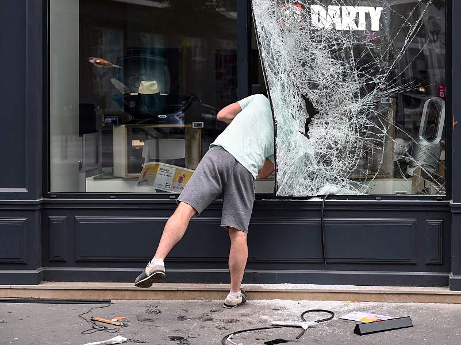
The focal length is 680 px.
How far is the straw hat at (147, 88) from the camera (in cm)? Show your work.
Opposite edges: (138, 89), (159, 89)
True span: about 19.0 cm
Span in pixels = 159 - 138 = 21 px
Distance = focal length * true span / span in pixels = 680 * 19.0 / 21 = 615.2 cm
